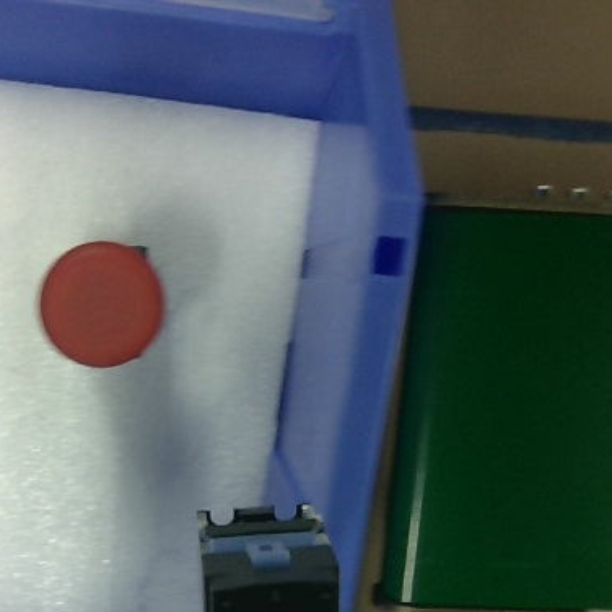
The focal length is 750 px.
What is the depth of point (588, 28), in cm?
34.1
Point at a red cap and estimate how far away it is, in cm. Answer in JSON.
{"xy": [103, 292], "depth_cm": 25.7}
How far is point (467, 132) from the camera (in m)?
0.343
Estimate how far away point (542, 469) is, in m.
0.292
